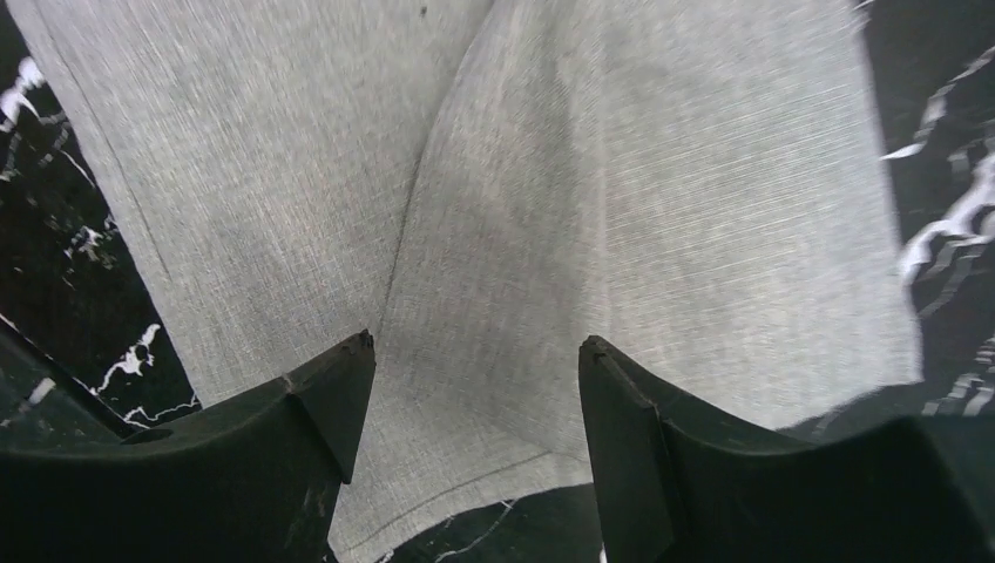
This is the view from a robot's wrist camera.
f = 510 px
What distance along the pointing axis separates the jaws from the cloth seen at column 495, row 178? -> around 6.9 centimeters
Compute the lateral displacement of the cloth seen at column 495, row 178 from the center of the fingertips. -> right 0.8 centimeters
